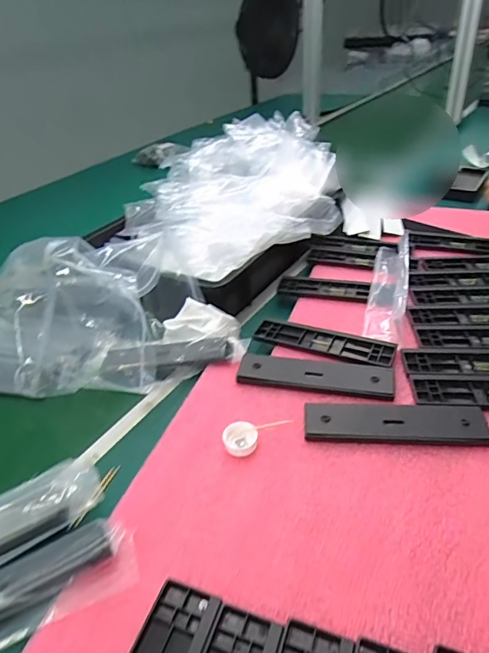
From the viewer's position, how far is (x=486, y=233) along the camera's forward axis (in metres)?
0.736

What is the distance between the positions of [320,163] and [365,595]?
2.175ft

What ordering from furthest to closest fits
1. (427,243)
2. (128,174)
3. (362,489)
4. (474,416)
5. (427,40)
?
(427,40) → (128,174) → (427,243) → (474,416) → (362,489)

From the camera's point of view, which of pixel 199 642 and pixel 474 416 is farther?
pixel 474 416

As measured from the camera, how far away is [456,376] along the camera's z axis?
1.488 feet

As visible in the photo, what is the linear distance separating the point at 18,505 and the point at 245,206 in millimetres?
504

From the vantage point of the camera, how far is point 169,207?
0.725 meters

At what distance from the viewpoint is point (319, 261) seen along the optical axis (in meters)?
0.674

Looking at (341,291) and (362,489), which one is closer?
(362,489)

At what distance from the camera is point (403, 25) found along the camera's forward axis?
90.92 inches

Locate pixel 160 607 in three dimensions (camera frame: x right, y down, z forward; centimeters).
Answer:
(-5.5, 18.4, 29.6)

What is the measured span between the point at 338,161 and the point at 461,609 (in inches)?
62.20

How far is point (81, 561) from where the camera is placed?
31.8cm

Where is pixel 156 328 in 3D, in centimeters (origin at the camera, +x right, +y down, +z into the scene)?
(-11.7, 0.2, 59.8)

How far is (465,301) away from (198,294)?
33.5 cm

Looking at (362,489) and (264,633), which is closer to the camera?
(264,633)

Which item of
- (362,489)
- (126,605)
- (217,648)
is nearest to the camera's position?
(217,648)

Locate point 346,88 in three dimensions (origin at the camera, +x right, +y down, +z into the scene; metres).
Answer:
(0.461, -1.073, 2.035)

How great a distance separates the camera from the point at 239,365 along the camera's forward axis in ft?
1.602

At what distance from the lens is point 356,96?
2.014 m

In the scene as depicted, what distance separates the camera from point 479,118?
1.331 meters

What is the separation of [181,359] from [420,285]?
330 millimetres

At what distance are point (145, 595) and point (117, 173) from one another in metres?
1.290
